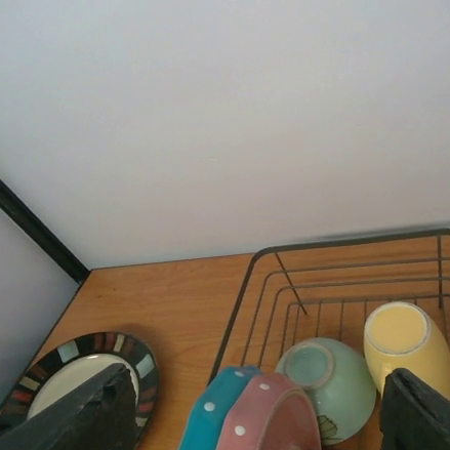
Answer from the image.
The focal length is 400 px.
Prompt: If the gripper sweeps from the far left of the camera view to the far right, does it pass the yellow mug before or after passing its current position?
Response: after

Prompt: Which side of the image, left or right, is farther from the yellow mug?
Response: left

